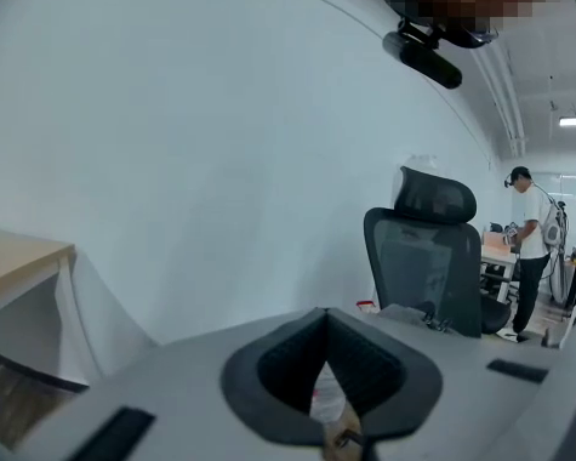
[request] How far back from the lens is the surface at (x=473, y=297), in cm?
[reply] 40.2 cm.
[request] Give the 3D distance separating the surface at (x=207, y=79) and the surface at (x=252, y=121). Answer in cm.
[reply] 21.8 cm.
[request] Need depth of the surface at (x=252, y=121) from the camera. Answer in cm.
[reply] 57.5 cm.
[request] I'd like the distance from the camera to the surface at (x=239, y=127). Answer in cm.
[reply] 56.5 cm.
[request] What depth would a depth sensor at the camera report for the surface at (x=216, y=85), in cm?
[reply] 50.9 cm.
